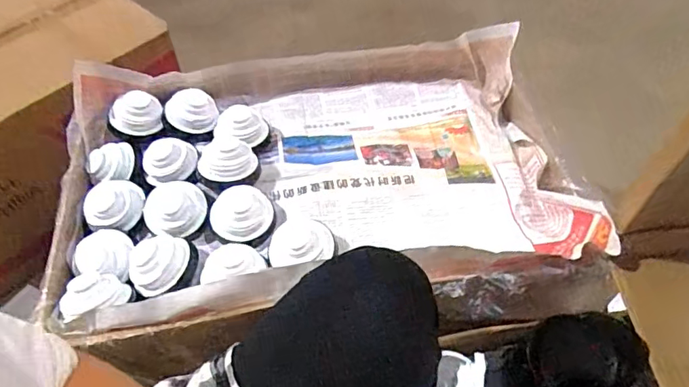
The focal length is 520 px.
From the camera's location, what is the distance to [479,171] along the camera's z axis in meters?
0.778

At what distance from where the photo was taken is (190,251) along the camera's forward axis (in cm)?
66.4

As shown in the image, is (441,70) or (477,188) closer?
(477,188)

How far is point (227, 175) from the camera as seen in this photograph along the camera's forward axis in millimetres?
719

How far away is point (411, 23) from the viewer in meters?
1.590

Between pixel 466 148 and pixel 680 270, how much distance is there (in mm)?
330

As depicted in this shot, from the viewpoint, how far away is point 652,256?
61.2cm

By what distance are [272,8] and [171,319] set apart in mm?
1252

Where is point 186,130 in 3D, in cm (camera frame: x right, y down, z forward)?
(-23.9, -9.6, 79.6)

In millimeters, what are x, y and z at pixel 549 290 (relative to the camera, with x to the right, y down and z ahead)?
(238, 113, 602)

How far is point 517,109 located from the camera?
0.865 meters

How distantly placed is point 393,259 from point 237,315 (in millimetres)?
199

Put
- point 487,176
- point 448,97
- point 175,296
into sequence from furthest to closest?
1. point 448,97
2. point 487,176
3. point 175,296

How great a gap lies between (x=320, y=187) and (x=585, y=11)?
119.9 cm

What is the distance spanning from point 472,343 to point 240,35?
1431 millimetres

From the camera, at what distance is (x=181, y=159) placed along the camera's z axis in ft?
2.469

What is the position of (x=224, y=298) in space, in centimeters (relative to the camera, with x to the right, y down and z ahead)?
(-13.5, 11.9, 58.9)

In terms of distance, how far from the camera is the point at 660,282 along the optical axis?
59.6 cm

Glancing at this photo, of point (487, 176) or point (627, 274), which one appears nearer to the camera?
point (627, 274)

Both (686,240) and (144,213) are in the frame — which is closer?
(686,240)

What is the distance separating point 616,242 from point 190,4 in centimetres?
144.6

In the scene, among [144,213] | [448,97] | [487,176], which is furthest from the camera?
[448,97]

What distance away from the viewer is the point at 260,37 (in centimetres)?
173.2
